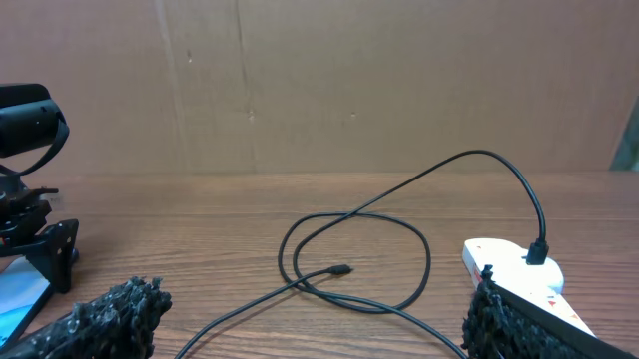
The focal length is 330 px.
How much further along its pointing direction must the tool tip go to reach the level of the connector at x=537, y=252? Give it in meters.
0.159 m.

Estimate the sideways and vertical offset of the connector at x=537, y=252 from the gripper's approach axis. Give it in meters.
0.193 m right and 0.106 m down.

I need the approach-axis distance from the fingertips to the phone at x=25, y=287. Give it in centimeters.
20.9 cm.

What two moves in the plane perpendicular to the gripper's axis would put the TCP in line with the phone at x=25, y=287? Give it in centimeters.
33.6 cm left and 19.6 cm down.

